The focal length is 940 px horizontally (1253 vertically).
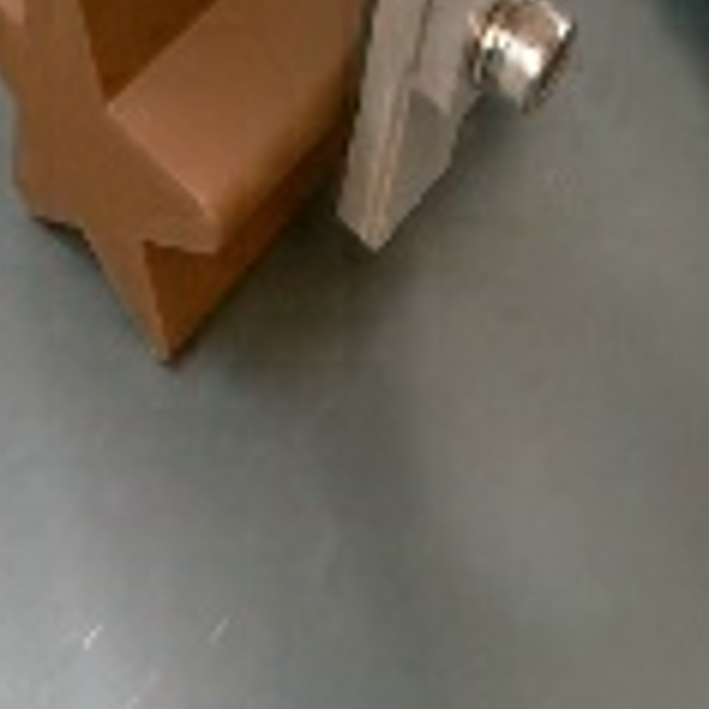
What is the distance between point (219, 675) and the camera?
12.1 cm

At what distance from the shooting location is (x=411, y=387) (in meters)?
0.142

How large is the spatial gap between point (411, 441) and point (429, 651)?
23 millimetres

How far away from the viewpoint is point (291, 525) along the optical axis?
0.131 m

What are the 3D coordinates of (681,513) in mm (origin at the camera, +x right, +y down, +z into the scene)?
(44, 16, 141)

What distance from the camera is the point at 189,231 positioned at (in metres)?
0.114

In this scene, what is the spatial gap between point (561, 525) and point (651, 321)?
0.104 feet

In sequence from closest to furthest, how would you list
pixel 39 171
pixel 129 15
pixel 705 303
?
pixel 129 15 → pixel 39 171 → pixel 705 303

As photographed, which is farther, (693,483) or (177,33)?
(693,483)

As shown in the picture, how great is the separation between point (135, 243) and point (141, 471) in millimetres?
24

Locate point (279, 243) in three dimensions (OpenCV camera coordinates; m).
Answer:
(-0.012, -0.013, 0.149)

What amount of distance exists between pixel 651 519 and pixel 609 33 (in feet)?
0.240

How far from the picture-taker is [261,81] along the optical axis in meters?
0.121

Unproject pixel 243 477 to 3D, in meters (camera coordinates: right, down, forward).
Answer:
(-0.016, 0.013, 0.132)

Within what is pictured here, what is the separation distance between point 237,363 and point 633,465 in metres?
0.057

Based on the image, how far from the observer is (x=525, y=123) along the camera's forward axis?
0.168 metres

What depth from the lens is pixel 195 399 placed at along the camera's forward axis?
0.136m

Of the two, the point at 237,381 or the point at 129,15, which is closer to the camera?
the point at 129,15

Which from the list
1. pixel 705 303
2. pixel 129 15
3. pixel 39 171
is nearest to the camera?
pixel 129 15

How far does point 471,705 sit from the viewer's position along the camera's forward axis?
12.5cm

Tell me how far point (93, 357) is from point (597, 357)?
0.075 meters

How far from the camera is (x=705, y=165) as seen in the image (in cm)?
16.9
